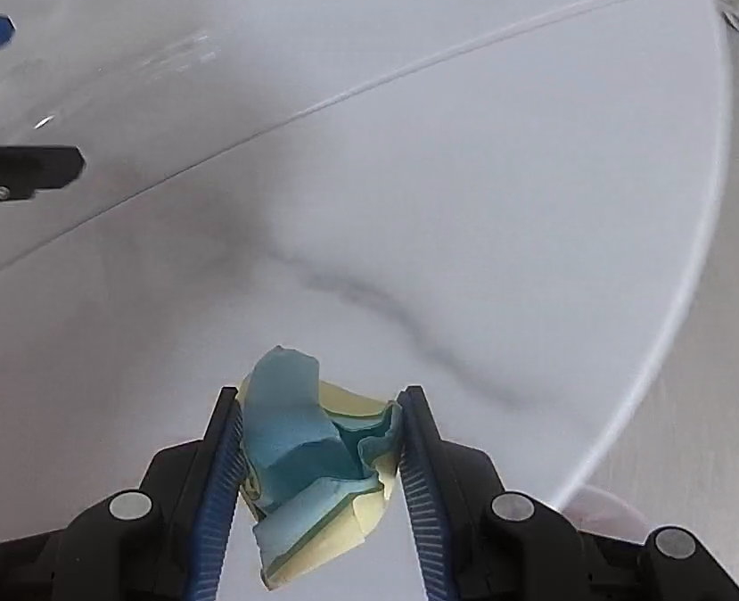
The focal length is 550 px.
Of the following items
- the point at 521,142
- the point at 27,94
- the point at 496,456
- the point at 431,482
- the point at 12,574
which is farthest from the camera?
the point at 27,94

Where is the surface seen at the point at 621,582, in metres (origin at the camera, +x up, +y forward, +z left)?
(-0.043, 0.069, -0.039)

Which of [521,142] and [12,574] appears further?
[521,142]

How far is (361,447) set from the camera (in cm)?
11.4

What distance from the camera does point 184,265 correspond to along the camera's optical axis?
0.726ft

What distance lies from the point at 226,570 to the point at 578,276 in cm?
17.3

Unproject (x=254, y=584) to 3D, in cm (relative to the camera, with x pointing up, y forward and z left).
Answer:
(-10.4, 17.8, 4.0)

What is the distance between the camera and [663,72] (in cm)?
23.0

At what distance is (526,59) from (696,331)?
35.76 inches

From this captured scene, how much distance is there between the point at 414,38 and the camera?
0.815 feet

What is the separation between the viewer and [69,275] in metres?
0.23

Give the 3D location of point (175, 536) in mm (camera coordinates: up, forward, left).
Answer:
(-36, 74, 28)

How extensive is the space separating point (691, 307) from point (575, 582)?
1.07m

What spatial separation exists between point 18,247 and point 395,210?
0.19 m

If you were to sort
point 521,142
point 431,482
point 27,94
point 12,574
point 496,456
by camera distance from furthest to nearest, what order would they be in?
point 27,94 > point 521,142 > point 496,456 > point 431,482 > point 12,574

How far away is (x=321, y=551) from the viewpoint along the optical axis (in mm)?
110

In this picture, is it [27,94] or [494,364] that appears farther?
[27,94]

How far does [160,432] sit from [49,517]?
0.07 meters

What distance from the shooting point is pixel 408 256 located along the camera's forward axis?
21.3cm

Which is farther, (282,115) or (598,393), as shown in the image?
(282,115)

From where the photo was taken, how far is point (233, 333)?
0.21m

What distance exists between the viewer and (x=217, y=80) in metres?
0.25

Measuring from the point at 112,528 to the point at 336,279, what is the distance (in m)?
0.15
